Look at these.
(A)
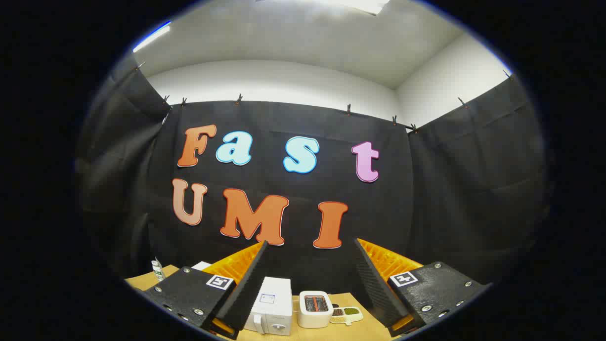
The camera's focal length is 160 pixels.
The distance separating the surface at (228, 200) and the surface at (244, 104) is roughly 28 inches.
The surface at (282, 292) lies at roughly 16 inches from the camera.
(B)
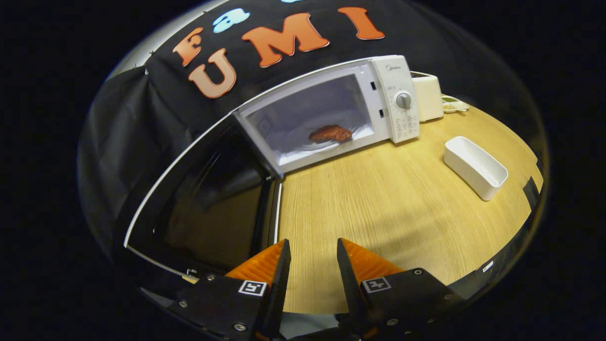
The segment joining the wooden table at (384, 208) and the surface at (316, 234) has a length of 5 inches.
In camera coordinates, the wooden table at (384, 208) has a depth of 10 inches.
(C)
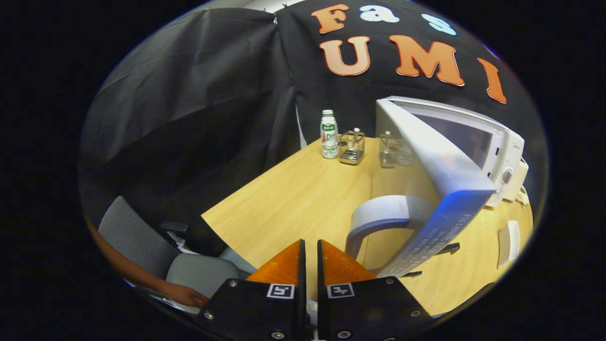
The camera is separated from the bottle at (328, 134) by 23 inches.
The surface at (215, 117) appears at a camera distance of 26 inches.
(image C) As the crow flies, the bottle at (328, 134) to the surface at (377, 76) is 19 inches.
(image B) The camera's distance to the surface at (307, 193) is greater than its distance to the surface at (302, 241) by 4 inches.
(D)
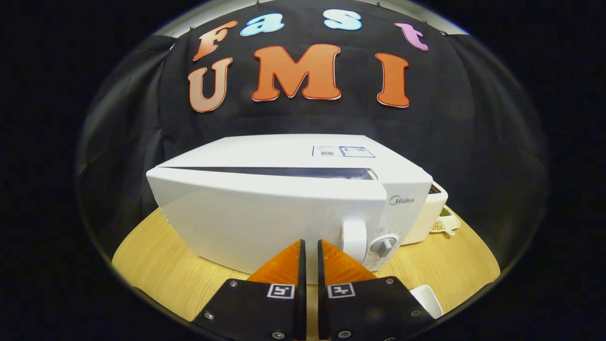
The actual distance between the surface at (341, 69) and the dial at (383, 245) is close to 25 inches.
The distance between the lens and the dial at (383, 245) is 6 inches.
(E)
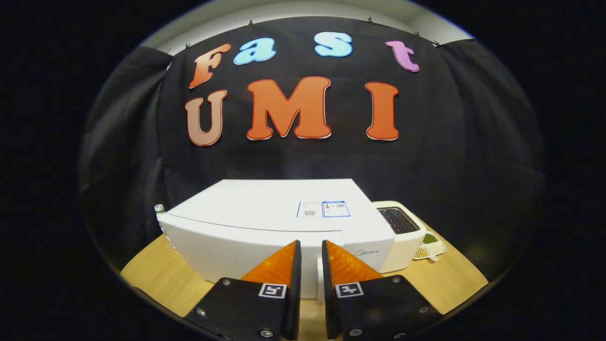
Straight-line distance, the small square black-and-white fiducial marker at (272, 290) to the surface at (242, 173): 28 inches.
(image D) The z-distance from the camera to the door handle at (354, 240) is 5 inches.
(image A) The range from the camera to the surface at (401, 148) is 37 inches.
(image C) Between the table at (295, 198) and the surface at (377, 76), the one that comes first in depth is the table at (295, 198).
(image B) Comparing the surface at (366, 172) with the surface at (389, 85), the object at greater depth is the surface at (366, 172).
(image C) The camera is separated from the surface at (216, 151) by 29 inches.
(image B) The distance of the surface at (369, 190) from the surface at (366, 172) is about 2 inches.
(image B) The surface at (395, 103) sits 10 inches from the camera.
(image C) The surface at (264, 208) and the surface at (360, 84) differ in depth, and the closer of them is the surface at (264, 208).
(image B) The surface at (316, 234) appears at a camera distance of 11 inches.
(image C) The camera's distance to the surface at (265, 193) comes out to 18 inches.
